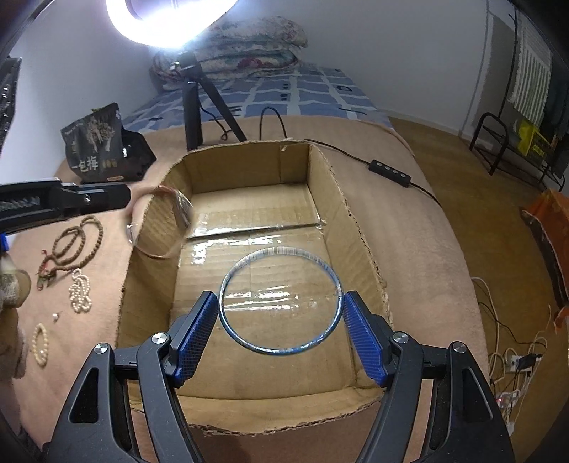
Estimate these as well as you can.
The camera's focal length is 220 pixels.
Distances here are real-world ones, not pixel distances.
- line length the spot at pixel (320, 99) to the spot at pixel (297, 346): 0.678 metres
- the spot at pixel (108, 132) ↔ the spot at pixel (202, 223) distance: 0.259 metres
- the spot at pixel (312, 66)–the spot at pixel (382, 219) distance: 1.389 metres
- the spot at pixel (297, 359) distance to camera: 0.150 metres
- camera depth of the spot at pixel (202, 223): 0.242 metres
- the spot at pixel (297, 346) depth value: 0.157 metres
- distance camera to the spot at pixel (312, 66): 1.101 metres
